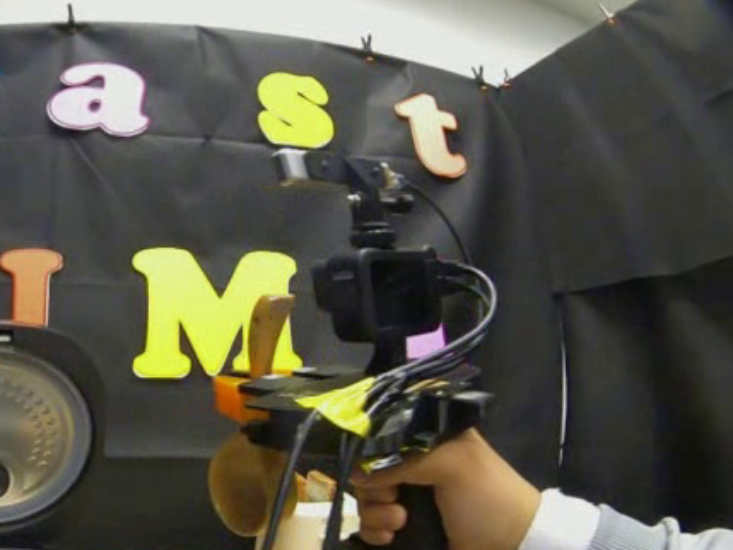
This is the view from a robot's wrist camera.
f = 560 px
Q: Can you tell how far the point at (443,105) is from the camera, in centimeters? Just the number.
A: 134
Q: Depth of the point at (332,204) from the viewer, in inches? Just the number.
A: 46
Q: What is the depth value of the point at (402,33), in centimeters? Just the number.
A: 145
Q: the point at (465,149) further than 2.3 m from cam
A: No.
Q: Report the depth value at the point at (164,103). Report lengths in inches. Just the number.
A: 42
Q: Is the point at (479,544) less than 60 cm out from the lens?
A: Yes.
